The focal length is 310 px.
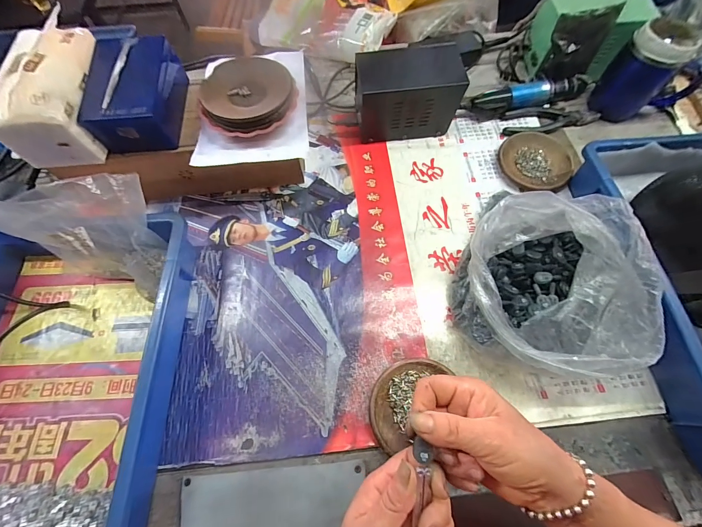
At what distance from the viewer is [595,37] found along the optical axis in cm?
50.4

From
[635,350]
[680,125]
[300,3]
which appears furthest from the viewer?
[300,3]

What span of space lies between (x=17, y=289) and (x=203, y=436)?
353mm

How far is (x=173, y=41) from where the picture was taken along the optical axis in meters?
1.617

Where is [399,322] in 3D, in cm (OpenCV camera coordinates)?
(6.6, 8.0, 42.3)

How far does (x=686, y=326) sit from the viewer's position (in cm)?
33.5

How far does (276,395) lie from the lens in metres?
0.390

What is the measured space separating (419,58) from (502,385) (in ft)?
1.559

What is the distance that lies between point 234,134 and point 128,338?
0.998ft

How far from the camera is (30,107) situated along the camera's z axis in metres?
0.337

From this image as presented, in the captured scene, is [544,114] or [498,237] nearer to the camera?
[498,237]

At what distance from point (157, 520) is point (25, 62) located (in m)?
0.528

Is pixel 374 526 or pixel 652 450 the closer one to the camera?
pixel 374 526

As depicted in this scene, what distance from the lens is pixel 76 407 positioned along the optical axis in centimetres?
38.3

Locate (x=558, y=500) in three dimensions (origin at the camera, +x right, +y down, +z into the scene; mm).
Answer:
(150, 171, 226)

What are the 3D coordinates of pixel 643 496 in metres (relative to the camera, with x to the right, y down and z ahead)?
(0.313, 0.249, 0.335)

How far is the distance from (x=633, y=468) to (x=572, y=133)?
50.1cm

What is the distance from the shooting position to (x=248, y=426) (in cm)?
37.7

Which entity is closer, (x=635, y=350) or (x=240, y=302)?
(x=635, y=350)

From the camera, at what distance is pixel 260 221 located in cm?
48.9

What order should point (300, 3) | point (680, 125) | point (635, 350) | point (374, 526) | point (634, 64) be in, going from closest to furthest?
point (374, 526), point (635, 350), point (634, 64), point (680, 125), point (300, 3)

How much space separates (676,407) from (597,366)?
0.122 meters

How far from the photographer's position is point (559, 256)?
0.388 m
